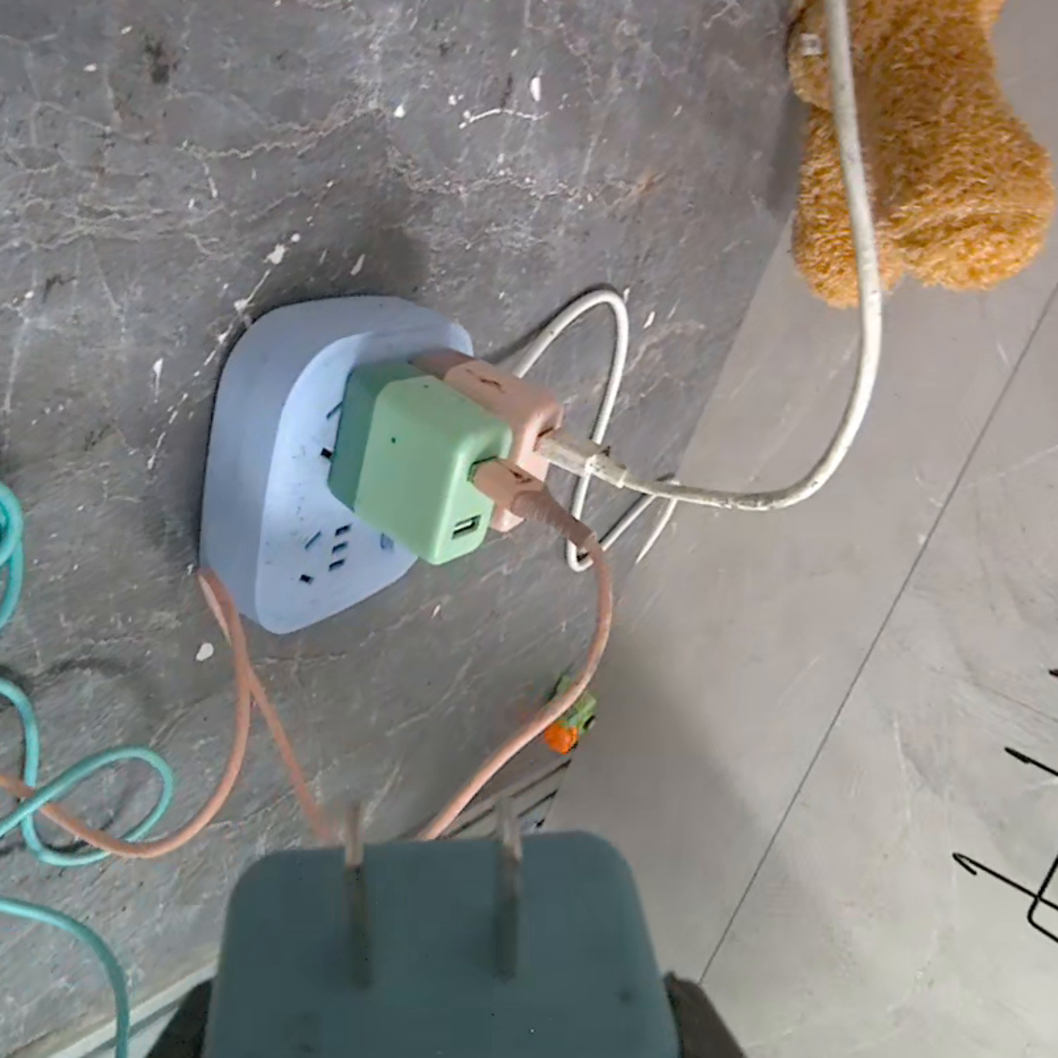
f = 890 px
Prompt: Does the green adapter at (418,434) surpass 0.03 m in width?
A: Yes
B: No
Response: A: Yes

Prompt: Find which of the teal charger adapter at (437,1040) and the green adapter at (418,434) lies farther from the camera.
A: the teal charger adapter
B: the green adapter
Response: B: the green adapter

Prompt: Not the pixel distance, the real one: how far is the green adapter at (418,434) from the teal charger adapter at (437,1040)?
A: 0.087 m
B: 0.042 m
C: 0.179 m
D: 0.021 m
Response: C: 0.179 m

